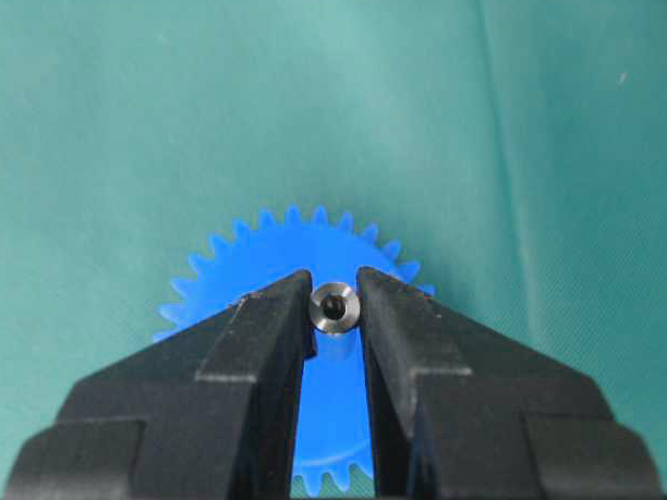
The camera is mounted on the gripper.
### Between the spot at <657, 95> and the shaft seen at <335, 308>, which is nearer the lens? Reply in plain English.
The shaft seen at <335, 308>, I think.

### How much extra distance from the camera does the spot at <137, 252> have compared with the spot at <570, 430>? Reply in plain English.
The spot at <137, 252> sits 18.5 cm further back.

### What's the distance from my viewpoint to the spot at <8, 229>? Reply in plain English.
It's roughly 26.4 cm from the lens.

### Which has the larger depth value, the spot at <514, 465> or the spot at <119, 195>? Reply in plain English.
The spot at <119, 195> is further.

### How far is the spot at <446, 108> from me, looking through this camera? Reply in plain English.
Roughly 28.2 cm from the viewpoint.

